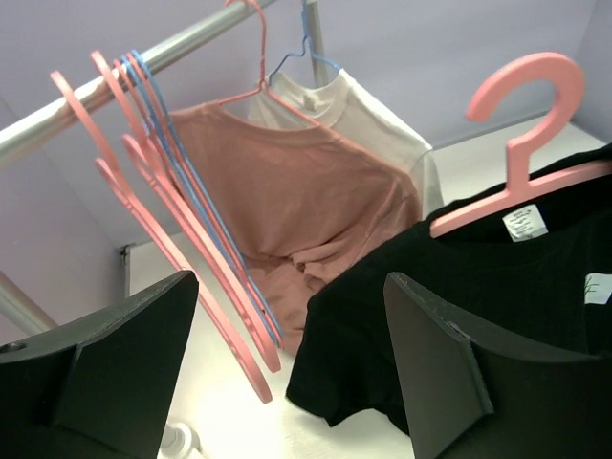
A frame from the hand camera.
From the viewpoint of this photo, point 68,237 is 0.661 m away.
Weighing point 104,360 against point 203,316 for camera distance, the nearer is point 104,360.
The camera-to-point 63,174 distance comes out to 0.707 m.
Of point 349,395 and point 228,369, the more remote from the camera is point 228,369.
